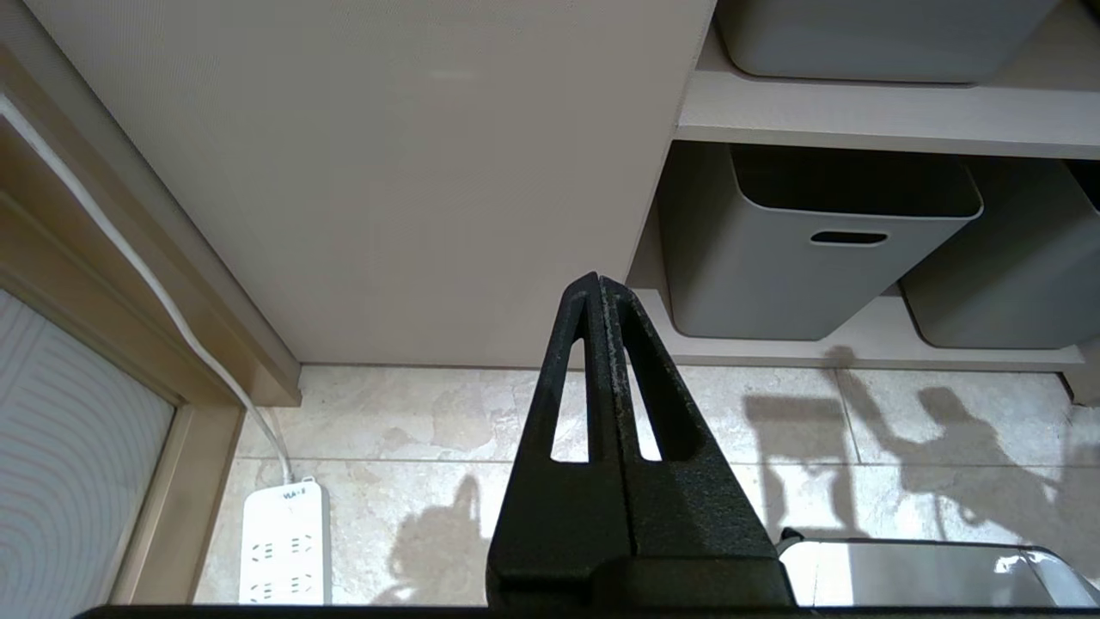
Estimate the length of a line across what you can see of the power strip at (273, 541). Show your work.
Real size ≈ 10.6 cm
Endpoints: (241, 541), (328, 541)
Apparent size = 328 - 241 = 87 px
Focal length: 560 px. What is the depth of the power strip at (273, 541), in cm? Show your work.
Depth = focal length * real size / apparent size = 560 * 10.6 / 87 = 68.2 cm
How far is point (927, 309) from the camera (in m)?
0.827
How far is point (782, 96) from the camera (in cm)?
46.5
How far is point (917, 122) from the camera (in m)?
0.461
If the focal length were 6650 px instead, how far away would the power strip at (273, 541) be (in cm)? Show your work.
Depth = focal length * real size / apparent size = 6650 * 10.6 / 87 = 810.2 cm
